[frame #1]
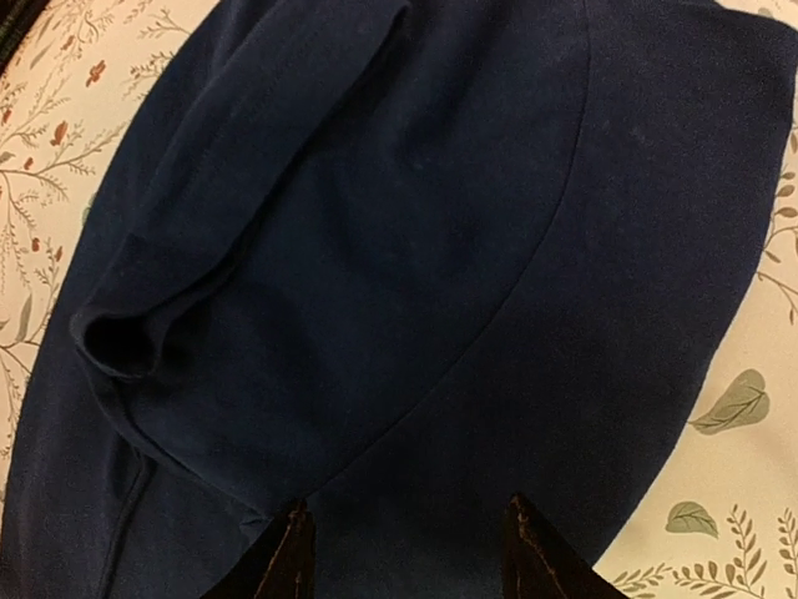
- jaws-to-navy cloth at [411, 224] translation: right: 0.2cm / up: 5.4cm / forward: 5.6cm
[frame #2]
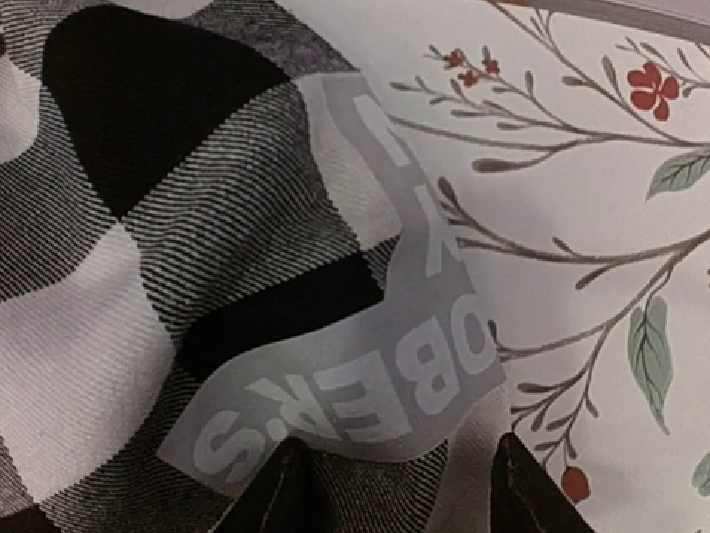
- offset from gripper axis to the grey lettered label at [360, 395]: left: 0.7cm / up: 1.6cm
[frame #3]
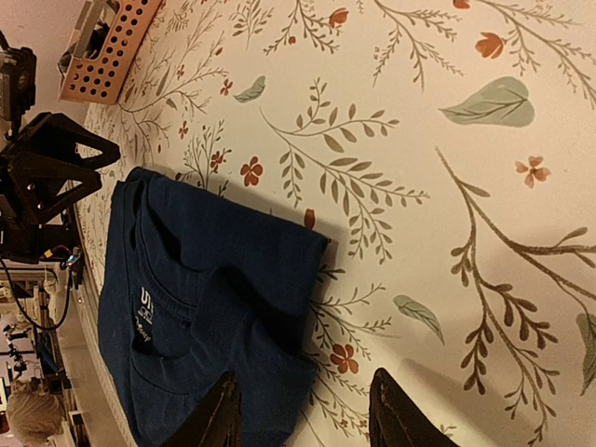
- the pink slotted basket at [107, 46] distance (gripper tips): 41.7cm
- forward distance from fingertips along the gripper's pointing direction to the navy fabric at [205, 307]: 4.4cm
